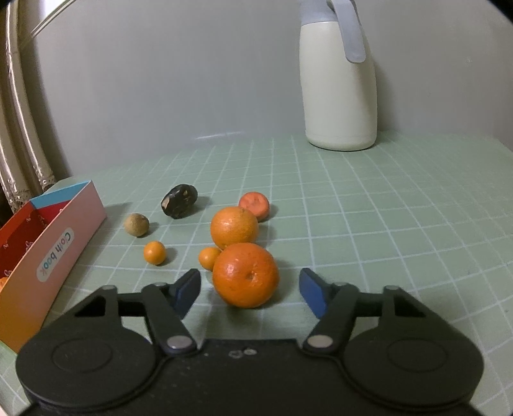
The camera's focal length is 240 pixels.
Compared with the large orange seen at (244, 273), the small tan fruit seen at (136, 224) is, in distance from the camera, farther.
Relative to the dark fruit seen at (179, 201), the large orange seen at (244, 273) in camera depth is closer.
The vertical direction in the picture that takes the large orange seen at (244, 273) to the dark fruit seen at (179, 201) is up.
